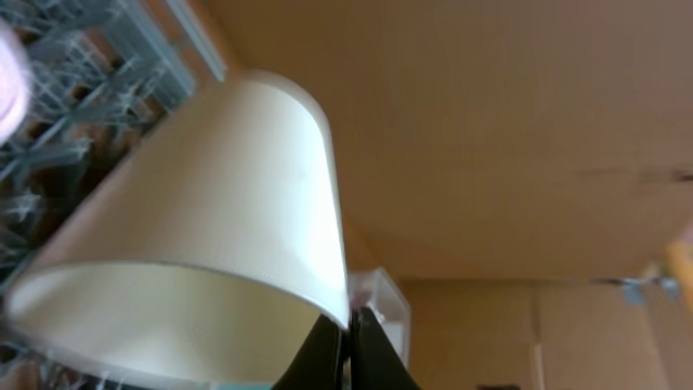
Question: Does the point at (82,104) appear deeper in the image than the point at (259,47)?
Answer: no

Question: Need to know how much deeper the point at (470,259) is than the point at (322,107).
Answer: approx. 49.6 centimeters

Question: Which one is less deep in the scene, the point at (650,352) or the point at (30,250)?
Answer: the point at (30,250)

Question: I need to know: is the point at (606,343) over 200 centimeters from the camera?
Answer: no

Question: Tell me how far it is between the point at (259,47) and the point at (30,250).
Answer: approx. 39.3 centimeters

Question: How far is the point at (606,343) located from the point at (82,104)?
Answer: approx. 139.1 centimeters

